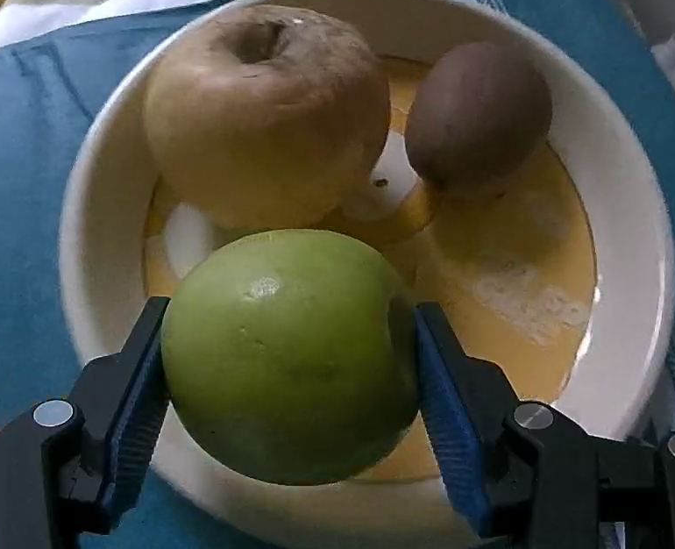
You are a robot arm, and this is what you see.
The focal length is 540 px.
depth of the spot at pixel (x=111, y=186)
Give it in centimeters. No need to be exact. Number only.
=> 16
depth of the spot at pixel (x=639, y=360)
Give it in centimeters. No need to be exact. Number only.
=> 15
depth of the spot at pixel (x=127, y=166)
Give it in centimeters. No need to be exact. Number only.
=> 16
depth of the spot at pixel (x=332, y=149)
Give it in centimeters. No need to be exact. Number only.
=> 13
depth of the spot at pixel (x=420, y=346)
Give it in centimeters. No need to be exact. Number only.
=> 11
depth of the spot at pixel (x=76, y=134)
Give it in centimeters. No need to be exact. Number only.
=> 19
